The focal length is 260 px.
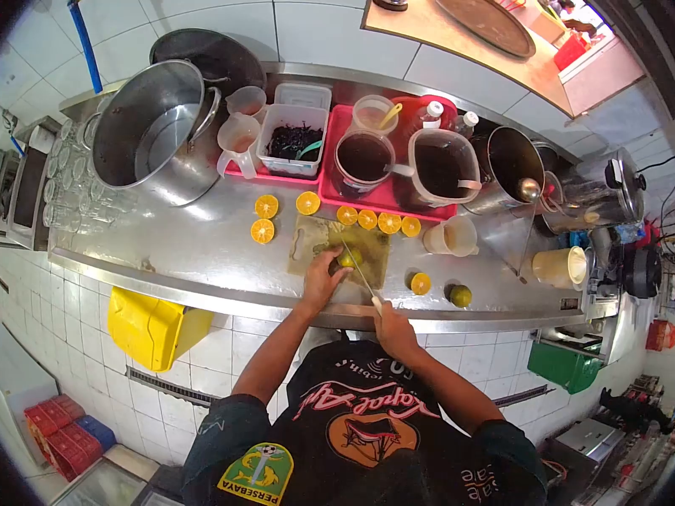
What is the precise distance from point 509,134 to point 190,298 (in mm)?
954

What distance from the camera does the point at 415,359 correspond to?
0.46 meters

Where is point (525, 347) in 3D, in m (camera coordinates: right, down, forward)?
(1.468, 0.757, 1.544)

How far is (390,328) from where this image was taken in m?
0.52

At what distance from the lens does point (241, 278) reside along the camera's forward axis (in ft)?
2.04

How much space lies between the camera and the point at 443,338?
1.48m

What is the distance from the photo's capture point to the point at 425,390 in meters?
0.43

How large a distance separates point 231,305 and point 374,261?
39.1 cm

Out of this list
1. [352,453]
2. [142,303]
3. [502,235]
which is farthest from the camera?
[142,303]

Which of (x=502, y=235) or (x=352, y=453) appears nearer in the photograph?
(x=352, y=453)

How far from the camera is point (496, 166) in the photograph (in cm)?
53.1

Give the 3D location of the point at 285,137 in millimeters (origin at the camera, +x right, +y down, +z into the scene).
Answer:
(-133, -288, 597)

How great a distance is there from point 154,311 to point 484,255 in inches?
47.84

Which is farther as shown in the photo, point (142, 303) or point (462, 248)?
point (142, 303)

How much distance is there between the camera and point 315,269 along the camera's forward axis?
0.56 meters

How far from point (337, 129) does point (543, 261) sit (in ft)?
2.58

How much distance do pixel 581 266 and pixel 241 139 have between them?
3.402ft

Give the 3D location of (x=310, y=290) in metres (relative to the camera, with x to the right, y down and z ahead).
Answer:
(-0.059, 0.081, 0.561)

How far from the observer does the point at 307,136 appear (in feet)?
2.00

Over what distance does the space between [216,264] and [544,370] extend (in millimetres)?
2170

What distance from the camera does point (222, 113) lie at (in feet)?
1.58

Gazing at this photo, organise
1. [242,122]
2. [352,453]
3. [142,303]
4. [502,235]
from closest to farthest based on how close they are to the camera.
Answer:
[352,453] → [242,122] → [502,235] → [142,303]
